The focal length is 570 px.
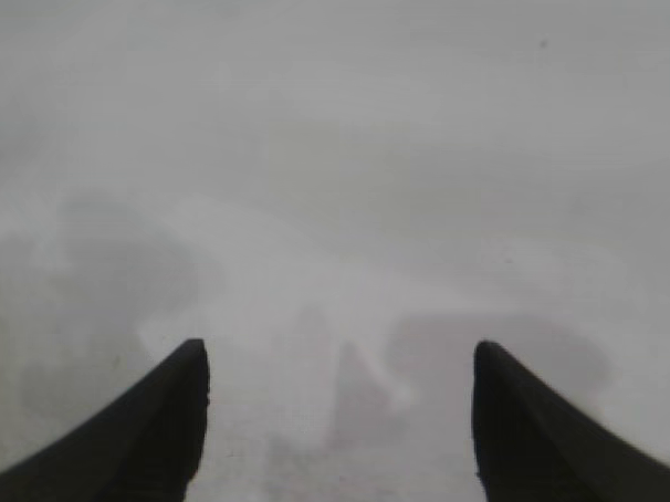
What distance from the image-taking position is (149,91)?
322mm

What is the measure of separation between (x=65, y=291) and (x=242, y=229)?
9.8cm

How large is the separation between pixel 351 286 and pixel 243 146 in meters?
0.10

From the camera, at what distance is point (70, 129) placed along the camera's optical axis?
328 millimetres

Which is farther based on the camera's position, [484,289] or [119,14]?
[119,14]

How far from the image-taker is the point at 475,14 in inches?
11.08

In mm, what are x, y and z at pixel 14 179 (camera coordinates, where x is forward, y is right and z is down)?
(327, -182, -41)

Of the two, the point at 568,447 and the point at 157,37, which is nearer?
the point at 568,447

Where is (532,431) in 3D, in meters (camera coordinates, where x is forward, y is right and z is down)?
(0.091, 0.031, 0.029)

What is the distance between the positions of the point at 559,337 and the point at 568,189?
6.4cm

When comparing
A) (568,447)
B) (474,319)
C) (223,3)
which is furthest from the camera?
(223,3)

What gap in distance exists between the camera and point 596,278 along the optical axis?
23.1 centimetres

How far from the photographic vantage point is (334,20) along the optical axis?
303 millimetres

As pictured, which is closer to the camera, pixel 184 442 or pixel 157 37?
pixel 184 442

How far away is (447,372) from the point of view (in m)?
0.23

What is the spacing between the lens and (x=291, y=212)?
275 millimetres

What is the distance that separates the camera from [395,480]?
227 mm

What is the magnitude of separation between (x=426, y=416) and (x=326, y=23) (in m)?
0.21

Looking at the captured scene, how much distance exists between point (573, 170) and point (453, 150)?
0.172ft

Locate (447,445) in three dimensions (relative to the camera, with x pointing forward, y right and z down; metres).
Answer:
(0.226, 0.044, 0.076)

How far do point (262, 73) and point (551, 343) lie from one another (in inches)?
7.81

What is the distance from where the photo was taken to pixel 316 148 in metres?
0.28

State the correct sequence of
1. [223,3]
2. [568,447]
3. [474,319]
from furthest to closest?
[223,3]
[474,319]
[568,447]
